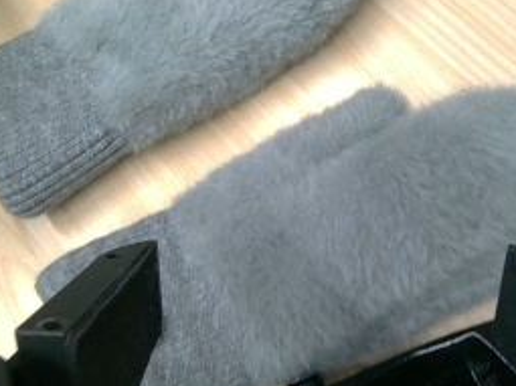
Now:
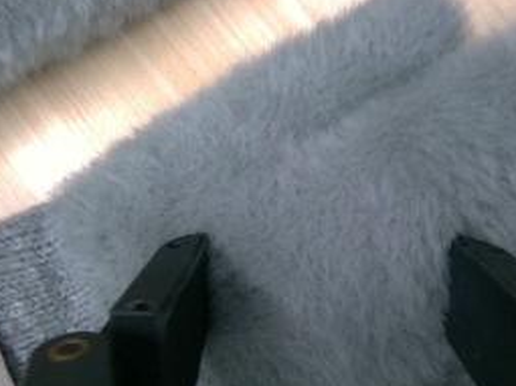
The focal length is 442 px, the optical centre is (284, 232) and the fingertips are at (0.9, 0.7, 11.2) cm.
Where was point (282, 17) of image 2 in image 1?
[303, 107]
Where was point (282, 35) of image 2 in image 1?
[303, 116]
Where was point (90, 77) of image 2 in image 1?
[188, 144]
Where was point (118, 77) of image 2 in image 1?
[205, 144]
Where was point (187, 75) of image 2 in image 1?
[246, 141]
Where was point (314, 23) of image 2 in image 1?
[322, 109]
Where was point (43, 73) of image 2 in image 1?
[161, 144]
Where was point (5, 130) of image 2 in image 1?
[134, 177]
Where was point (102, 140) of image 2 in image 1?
[197, 175]
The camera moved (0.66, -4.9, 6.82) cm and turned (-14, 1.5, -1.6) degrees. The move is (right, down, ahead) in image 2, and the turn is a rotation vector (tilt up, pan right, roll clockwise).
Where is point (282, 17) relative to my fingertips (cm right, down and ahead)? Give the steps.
Same point in image 1: (303, 107)
Lens distortion: small
With the camera's turn undone = (303, 107) rotated by (14, -1.5, 1.6) degrees = (298, -20)
Shift in y = -20 - 17 = -37 px
Pixels from centre = -20 - 232 = -252 px
Depth = (focal length × move down - pixels from centre × move ahead) / shift = (442 × (-4.9) - (-252) × 6.82) / (-37) = (-2165.8 - (-1718.64)) / (-37) = -447.16 / (-37) = 12.1 cm
Right of the camera = (x - centre x) × depth / focal length = (282 - 284) × 12.1 / 442 = -0.1 cm
Down from the camera = (y - centre y) × depth / focal length = (17 - 232) × 12.1 / 442 = -5.9 cm
From the fingertips = (right, down, depth) - fingertips = (-0.1, -5.9, 12.1) - (0.9, 0.7, 11.2) = (-1.0, -6.6, 0.9) cm
Would closing now pinch that exact spot? no
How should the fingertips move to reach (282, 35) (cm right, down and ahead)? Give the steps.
Same point in image 1: (303, 116)
Lens distortion: small
With the camera's turn undone = (303, 116) rotated by (14, -1.5, 1.6) degrees = (298, -9)
Shift in y = -9 - 35 = -44 px
Pixels from centre = -9 - 232 = -241 px
Depth = (focal length × move down - pixels from centre × move ahead) / shift = (442 × (-4.9) - (-241) × 6.82) / (-44) = (-2165.8 - (-1643.62)) / (-44) = -522.18 / (-44) = 11.9 cm
Right of the camera = (x - centre x) × depth / focal length = (282 - 284) × 11.9 / 442 = -0.1 cm
Down from the camera = (y - centre y) × depth / focal length = (35 - 232) × 11.9 / 442 = -5.3 cm
From the fingertips = (right, down, depth) - fingertips = (-0.1, -5.3, 11.9) - (0.9, 0.7, 11.2) = (-1.0, -6.0, 0.7) cm
Would closing now pinch that exact spot? no
